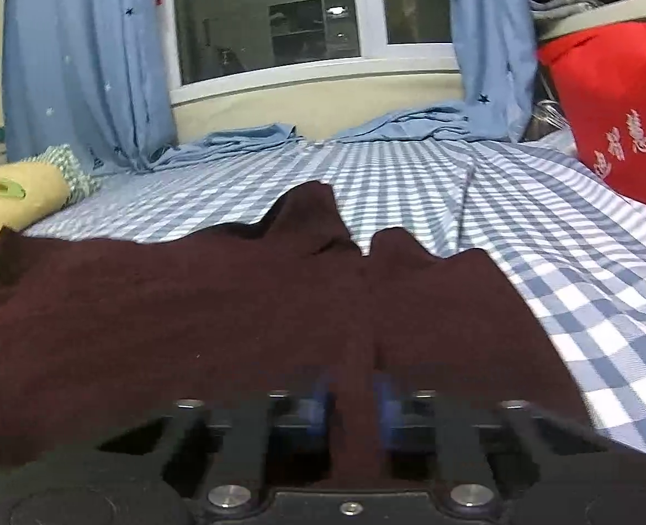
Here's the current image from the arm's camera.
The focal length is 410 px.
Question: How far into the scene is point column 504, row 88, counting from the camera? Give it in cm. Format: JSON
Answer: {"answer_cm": 107.9}

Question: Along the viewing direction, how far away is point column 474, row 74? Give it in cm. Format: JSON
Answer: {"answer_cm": 113.5}

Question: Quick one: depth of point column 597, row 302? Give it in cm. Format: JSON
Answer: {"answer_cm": 23.1}

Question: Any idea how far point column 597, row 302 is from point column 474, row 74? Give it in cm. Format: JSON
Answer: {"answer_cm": 113.3}

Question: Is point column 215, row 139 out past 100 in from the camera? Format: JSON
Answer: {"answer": false}

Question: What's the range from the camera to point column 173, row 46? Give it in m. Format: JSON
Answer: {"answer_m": 1.511}

